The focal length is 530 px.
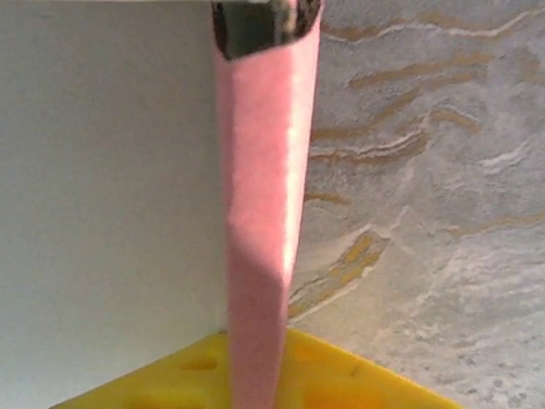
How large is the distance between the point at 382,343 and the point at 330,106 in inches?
1.85

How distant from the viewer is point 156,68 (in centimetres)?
8.9

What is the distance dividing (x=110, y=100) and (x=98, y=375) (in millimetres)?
63

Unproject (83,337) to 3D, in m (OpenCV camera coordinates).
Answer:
(-0.041, 0.029, 0.114)

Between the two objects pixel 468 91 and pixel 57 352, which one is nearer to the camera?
pixel 468 91

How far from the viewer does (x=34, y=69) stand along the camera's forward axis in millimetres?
90

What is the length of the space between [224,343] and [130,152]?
3.7 centimetres

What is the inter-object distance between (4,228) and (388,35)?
81mm

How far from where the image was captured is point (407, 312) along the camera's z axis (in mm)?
102

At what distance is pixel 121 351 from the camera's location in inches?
4.51

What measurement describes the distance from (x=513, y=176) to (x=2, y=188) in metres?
0.09

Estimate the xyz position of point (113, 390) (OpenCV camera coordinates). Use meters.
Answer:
(-0.022, 0.025, 0.073)

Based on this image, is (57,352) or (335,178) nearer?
(335,178)

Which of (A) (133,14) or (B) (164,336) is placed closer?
(A) (133,14)

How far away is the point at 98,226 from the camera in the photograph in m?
0.10

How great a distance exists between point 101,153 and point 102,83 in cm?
1.3

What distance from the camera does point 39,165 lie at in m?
0.10

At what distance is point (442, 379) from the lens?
106 mm

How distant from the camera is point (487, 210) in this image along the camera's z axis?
0.10 meters

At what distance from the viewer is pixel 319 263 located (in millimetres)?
100

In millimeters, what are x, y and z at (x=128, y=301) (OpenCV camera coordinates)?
(-30, 20, 109)
